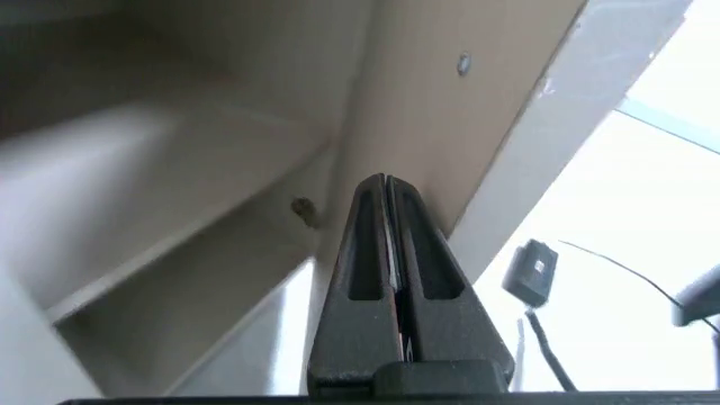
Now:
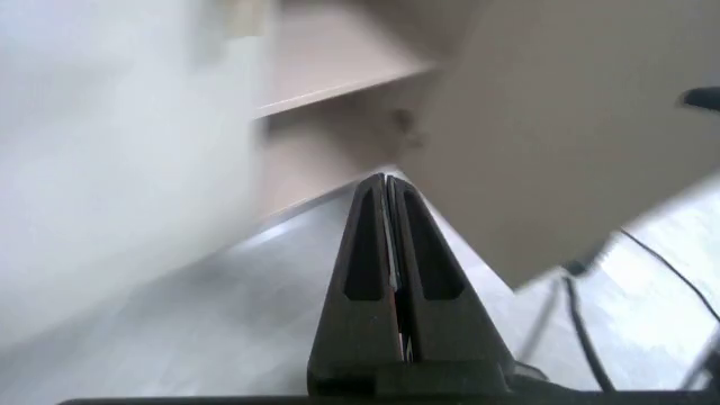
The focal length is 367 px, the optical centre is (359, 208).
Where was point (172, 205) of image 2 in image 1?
out of view
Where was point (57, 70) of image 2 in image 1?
out of view
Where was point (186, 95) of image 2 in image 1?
out of view
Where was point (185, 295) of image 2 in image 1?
out of view
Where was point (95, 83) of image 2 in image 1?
out of view
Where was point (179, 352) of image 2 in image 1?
out of view
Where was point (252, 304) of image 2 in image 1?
out of view
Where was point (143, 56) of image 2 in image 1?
out of view
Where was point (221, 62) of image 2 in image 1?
out of view
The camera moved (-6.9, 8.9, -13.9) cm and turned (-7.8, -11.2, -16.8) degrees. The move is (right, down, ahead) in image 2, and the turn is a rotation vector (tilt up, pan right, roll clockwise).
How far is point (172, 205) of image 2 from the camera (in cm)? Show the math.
Same point in image 1: out of view, so can't triangulate
Depth ≈ 45.5 cm
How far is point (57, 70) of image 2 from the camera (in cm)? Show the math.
Same point in image 1: out of view, so can't triangulate
Depth ≈ 24.7 cm
